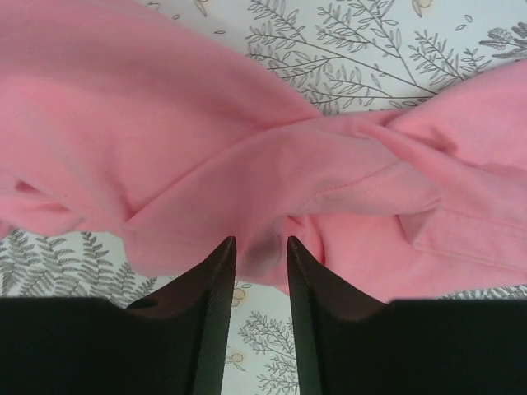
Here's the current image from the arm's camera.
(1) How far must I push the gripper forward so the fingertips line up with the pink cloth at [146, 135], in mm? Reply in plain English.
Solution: In the gripper's forward direction, the gap from the tips to the pink cloth at [146, 135] measures 47 mm.
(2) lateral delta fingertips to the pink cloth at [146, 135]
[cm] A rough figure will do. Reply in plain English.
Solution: The left/right displacement of the pink cloth at [146, 135] relative to the tool tip is 6 cm to the left.
